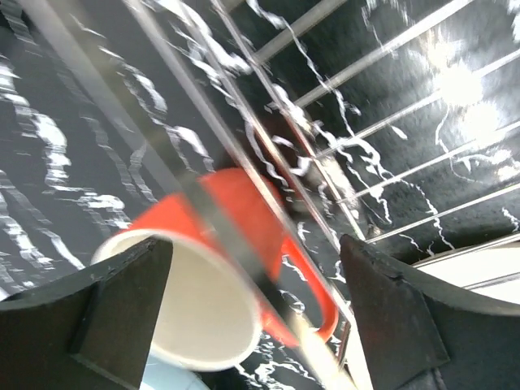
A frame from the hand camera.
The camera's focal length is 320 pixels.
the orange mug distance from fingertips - 5.9 cm
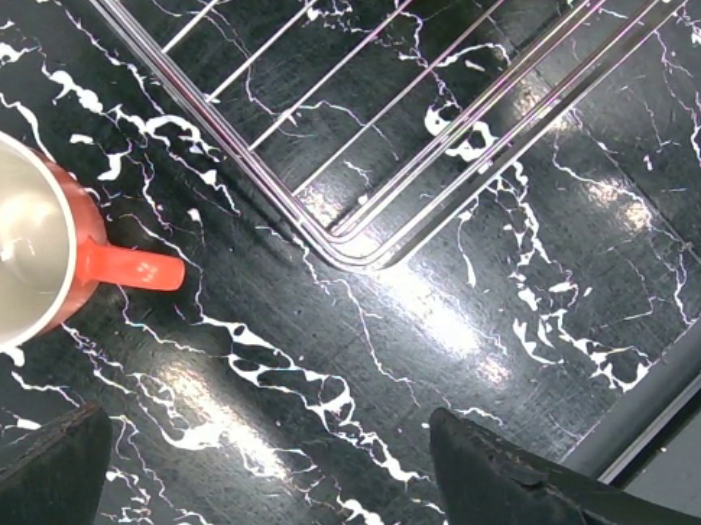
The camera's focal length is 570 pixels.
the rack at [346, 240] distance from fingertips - 17.9 cm
